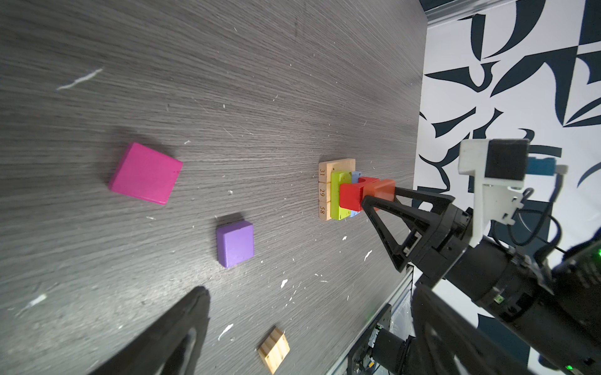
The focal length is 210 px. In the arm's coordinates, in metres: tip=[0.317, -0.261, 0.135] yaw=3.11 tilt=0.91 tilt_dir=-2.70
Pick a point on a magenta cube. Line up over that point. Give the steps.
Magenta cube: pixel (147, 172)
Where the gripper would land: (196, 236)
Gap right in the image ~ -0.034 m
Gap up in the image ~ 0.051 m
Image right, in the arm's axes = (cos(yaw), sin(yaw)) = (cos(3.11), sin(3.11)) = (-1.000, 0.032)
Image up, in the arm's axes = (-sin(yaw), cos(yaw)) = (-0.032, -1.000)
Move = gap right * image right + gap up * image up = -0.034 * (-1.000, 0.032) + 0.051 * (-0.032, -1.000) = (0.032, -0.052) m
New position = tip + move = (0.317, -0.261) + (0.032, -0.052) = (0.349, -0.313) m
Length of the move = sqrt(0.032**2 + (-0.052)**2) = 0.061 m
Lined up before the move (within 0.02 m)? 0.061 >= 0.02, so no
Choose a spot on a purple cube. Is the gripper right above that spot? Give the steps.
Purple cube: pixel (234, 235)
Where the gripper would land: (196, 236)
Gap right in the image ~ 0.025 m
Gap up in the image ~ -0.003 m
Image right, in the arm's axes = (cos(yaw), sin(yaw)) = (cos(3.11), sin(3.11)) = (-1.000, 0.032)
Image up, in the arm's axes = (-sin(yaw), cos(yaw)) = (-0.032, -1.000)
Move = gap right * image right + gap up * image up = 0.025 * (-1.000, 0.032) + (-0.003) * (-0.032, -1.000) = (-0.025, 0.004) m
New position = tip + move = (0.317, -0.261) + (-0.025, 0.004) = (0.292, -0.257) m
Length of the move = sqrt((-0.025)**2 + 0.004**2) = 0.025 m
Lined up (within 0.02 m)? 0.025 >= 0.02, so no
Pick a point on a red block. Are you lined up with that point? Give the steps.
Red block: pixel (351, 190)
Where the gripper would land: (196, 236)
Gap right in the image ~ 0.164 m
Gap up in the image ~ 0.021 m
Image right, in the arm's axes = (cos(yaw), sin(yaw)) = (cos(3.11), sin(3.11)) = (-1.000, 0.032)
Image up, in the arm's axes = (-sin(yaw), cos(yaw)) = (-0.032, -1.000)
Move = gap right * image right + gap up * image up = 0.164 * (-1.000, 0.032) + 0.021 * (-0.032, -1.000) = (-0.165, -0.016) m
New position = tip + move = (0.317, -0.261) + (-0.165, -0.016) = (0.152, -0.277) m
Length of the move = sqrt((-0.165)**2 + (-0.016)**2) = 0.166 m
Lined up (within 0.02 m)? 0.166 >= 0.02, so no
